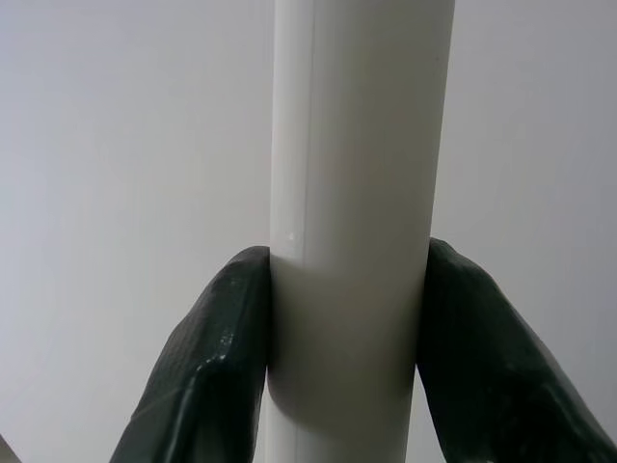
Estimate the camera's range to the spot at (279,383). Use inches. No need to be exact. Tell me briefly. The depth of the spot at (279,383) is 3 in.
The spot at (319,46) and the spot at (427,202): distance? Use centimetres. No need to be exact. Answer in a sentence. The actual distance between the spot at (319,46) and the spot at (427,202) is close to 3 cm.
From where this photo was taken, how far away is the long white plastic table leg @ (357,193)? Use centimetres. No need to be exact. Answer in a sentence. The estimated depth of the long white plastic table leg @ (357,193) from the camera is 7 cm.
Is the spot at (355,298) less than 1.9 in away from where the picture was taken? no
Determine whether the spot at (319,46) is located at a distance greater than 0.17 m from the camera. no
